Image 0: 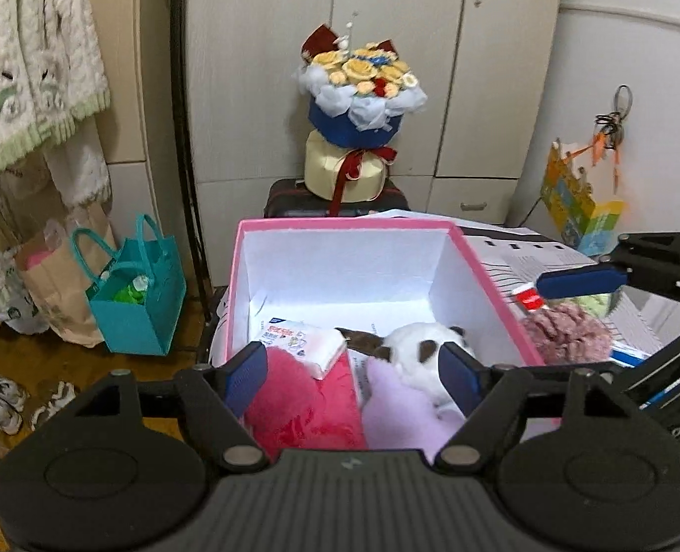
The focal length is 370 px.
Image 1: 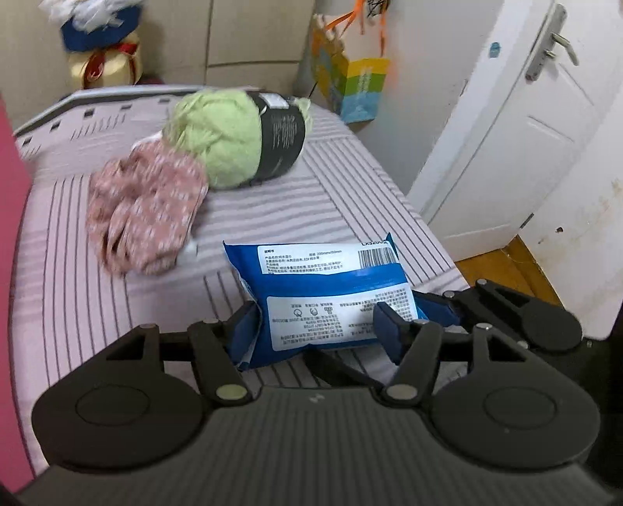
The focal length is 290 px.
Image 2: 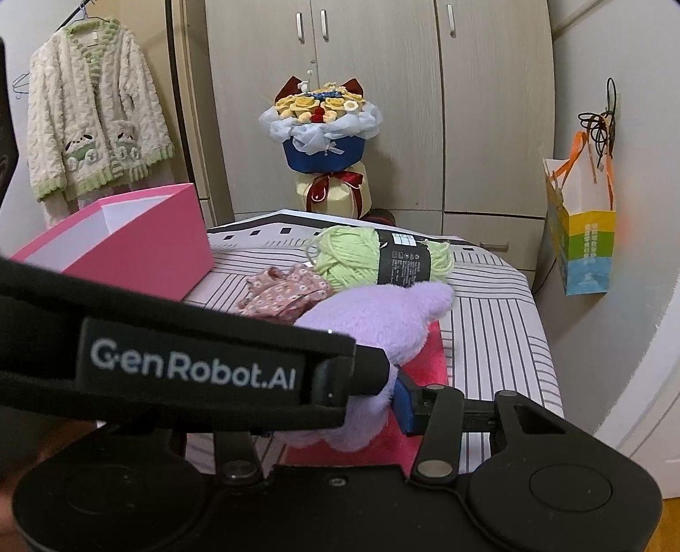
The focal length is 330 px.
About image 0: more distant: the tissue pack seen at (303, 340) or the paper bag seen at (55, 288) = paper bag
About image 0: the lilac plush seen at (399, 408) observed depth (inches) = 10.5
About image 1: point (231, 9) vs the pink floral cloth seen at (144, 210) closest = pink floral cloth seen at (144, 210)
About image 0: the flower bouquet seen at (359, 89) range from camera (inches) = 25.2
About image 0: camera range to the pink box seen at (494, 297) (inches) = 11.3
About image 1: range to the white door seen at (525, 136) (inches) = 24.5
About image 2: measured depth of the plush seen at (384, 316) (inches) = 5.9
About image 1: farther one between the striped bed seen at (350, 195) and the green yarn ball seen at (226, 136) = striped bed
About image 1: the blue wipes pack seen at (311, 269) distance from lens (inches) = 6.6
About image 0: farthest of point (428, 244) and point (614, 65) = point (614, 65)
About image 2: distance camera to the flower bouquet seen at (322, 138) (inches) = 27.1
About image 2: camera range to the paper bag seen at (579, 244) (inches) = 20.0
